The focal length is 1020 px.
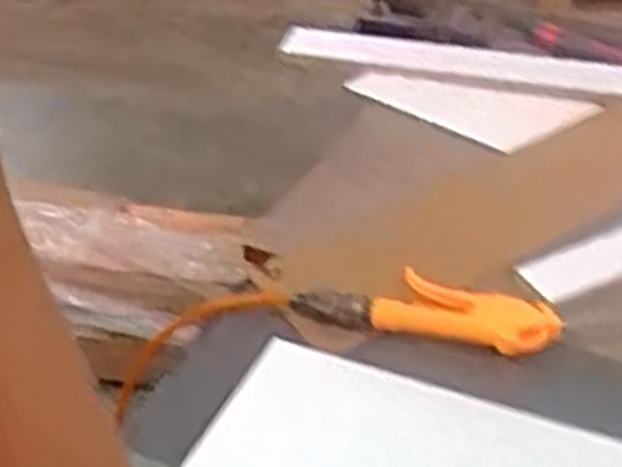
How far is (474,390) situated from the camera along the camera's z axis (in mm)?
720

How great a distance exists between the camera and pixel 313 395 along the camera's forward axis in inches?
28.18

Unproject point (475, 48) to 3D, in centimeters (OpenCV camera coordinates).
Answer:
(17.7, -19.9, 109.1)

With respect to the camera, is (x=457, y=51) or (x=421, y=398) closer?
(x=421, y=398)

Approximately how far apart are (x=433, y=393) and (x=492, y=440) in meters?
0.060

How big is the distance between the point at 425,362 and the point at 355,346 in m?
0.055

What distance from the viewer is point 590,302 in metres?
0.806

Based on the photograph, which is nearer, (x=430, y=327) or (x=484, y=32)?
(x=430, y=327)

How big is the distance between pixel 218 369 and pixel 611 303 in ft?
1.026

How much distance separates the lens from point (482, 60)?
1.077m

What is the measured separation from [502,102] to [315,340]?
42.6 centimetres

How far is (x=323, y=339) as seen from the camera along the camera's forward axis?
774 millimetres

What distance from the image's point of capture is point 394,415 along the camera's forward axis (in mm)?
698

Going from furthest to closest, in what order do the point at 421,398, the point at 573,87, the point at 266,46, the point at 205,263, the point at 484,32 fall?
the point at 266,46 → the point at 205,263 → the point at 484,32 → the point at 573,87 → the point at 421,398

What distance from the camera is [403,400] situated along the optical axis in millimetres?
712

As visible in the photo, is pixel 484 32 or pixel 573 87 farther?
pixel 484 32

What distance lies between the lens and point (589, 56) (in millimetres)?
1081

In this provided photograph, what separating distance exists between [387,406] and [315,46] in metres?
0.540

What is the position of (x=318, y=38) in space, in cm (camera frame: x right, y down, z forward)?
(0.8, -21.7, 113.4)

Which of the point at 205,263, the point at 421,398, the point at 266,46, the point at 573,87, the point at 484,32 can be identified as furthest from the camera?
the point at 266,46

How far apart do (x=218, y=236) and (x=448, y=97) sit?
0.779m

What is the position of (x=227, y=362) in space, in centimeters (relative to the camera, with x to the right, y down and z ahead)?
(-6.2, 9.5, 75.6)

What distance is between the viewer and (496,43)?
117.4cm
